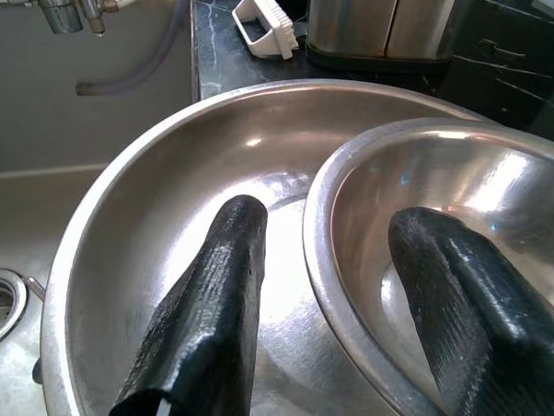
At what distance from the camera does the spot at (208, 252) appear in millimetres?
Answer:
71 mm.
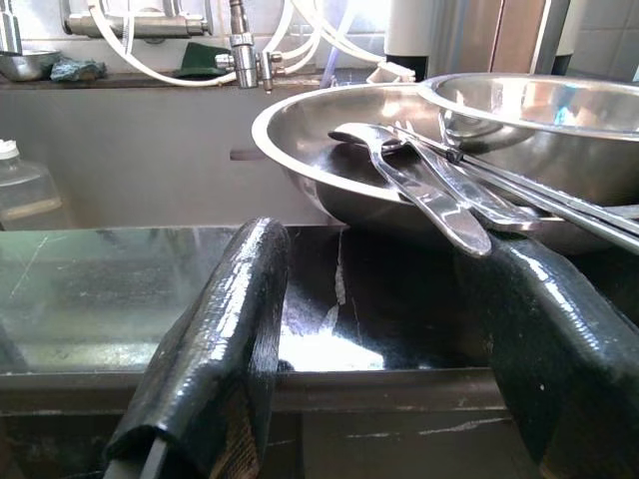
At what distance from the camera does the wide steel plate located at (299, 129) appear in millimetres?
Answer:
216 mm.
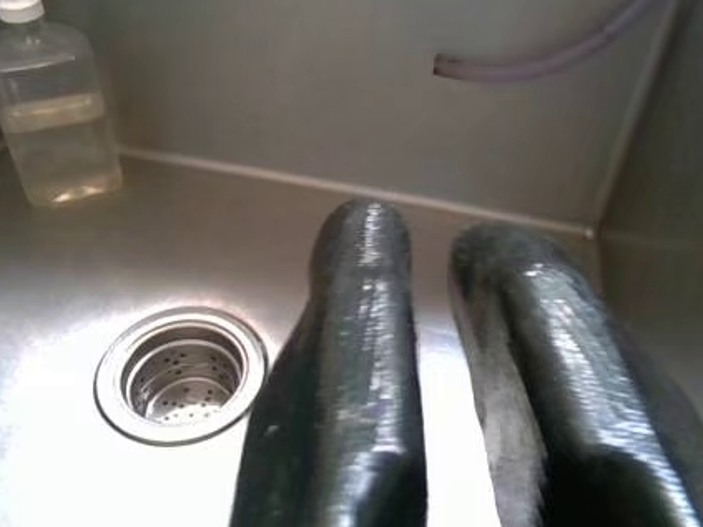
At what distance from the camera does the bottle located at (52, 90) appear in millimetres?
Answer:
464 mm.
